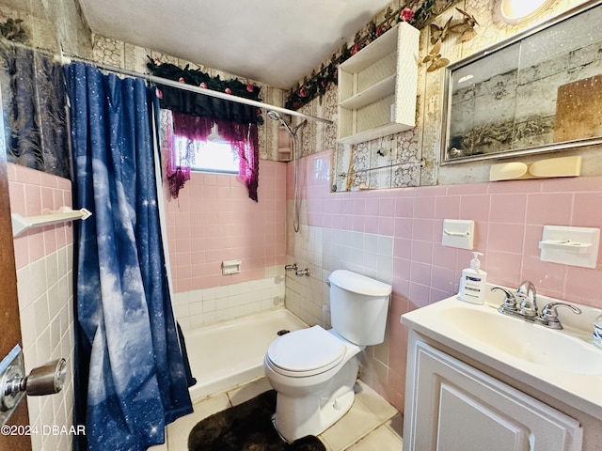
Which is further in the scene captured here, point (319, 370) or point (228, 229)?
point (228, 229)

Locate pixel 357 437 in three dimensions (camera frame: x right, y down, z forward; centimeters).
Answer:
(30, 110, 128)

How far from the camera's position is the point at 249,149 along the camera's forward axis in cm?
218

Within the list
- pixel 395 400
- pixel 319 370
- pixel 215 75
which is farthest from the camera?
pixel 215 75

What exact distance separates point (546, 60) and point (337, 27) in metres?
1.15

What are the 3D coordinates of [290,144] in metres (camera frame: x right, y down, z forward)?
(-0.10, -0.77, 2.33)

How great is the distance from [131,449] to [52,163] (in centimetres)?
134

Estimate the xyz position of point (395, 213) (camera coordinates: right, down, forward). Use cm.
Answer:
(54, -7, 140)

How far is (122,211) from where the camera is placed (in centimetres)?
119

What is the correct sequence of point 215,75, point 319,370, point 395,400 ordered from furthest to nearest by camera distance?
point 215,75
point 395,400
point 319,370

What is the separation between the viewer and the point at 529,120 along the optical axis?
36.3 inches

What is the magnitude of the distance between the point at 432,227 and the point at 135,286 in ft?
4.95

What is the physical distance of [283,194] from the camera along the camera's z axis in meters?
2.44

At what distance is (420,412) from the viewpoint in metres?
0.86

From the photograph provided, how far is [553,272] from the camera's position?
0.88m

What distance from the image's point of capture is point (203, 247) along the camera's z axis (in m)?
2.10

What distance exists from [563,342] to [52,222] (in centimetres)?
157

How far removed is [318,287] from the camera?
203 centimetres

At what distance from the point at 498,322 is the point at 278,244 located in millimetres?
1826

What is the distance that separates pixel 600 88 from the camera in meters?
0.77

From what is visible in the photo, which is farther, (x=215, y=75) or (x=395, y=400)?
(x=215, y=75)

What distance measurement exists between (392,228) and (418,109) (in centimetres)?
64

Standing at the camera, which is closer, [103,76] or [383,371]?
[103,76]
